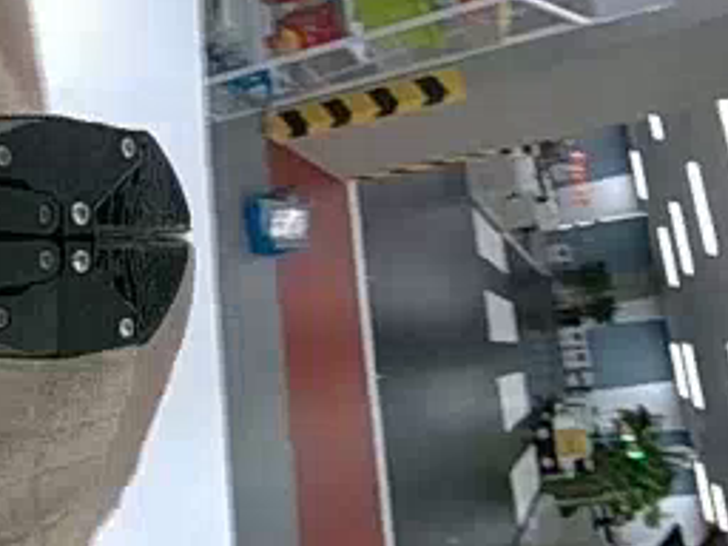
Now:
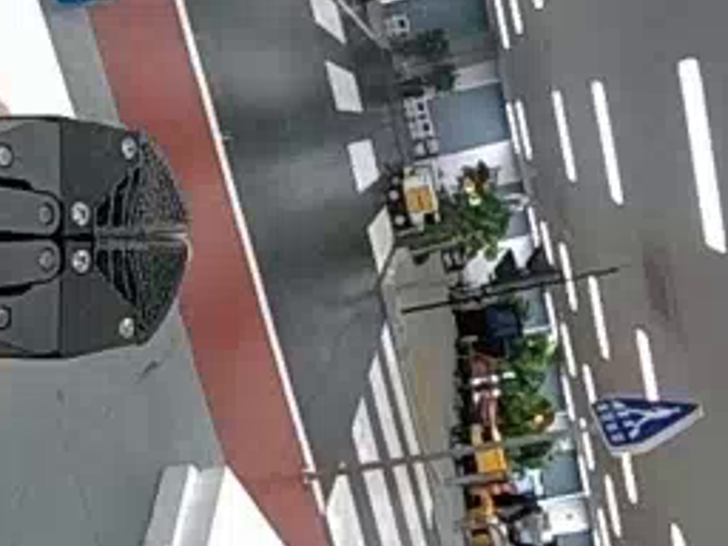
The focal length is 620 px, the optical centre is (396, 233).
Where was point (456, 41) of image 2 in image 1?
[618, 274]
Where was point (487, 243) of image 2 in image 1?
[647, 504]
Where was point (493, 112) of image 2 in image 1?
[656, 349]
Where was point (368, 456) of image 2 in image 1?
out of view
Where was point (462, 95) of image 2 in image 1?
[621, 327]
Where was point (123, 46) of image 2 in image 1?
[300, 288]
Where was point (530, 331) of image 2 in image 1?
out of view
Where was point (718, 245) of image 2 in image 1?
out of view
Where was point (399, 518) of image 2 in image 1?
out of view
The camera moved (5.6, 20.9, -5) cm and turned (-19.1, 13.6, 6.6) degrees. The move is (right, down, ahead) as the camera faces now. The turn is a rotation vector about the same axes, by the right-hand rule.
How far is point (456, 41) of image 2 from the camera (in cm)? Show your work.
Same point in image 1: (618, 274)
Lens distortion: small
Corrected for the turn = (618, 274) rotated by (19.1, -13.6, -6.6) degrees = (458, 49)
Shift in y = 49 - 41 = 8 px, too small to triangulate
Depth: about 1189.1 cm
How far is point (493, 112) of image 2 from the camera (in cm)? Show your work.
Same point in image 1: (656, 349)
Lens distortion: small
Corrected for the turn = (656, 349) rotated by (19.1, -13.6, -6.6) degrees = (494, 118)
Shift in y = 118 - 112 = 6 px, too small to triangulate
Depth: about 1210.4 cm
